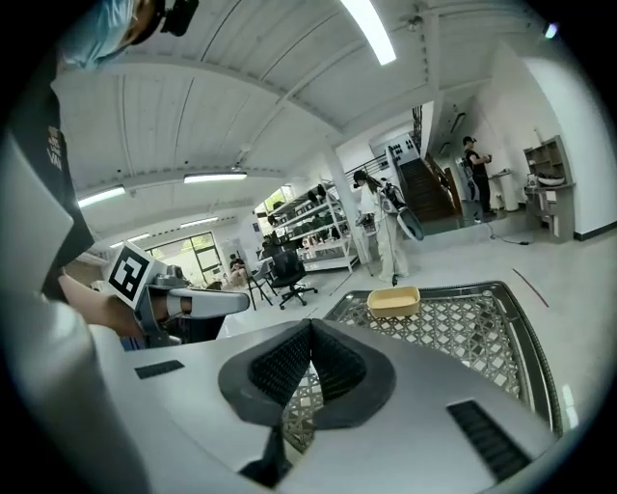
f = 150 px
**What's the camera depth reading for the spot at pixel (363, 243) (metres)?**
2.91

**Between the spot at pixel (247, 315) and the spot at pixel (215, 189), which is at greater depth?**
spot at pixel (215, 189)

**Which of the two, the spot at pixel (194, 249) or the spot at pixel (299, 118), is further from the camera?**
spot at pixel (194, 249)

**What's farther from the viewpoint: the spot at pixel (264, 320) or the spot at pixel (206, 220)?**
spot at pixel (206, 220)

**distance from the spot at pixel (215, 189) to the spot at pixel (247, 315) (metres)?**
3.08

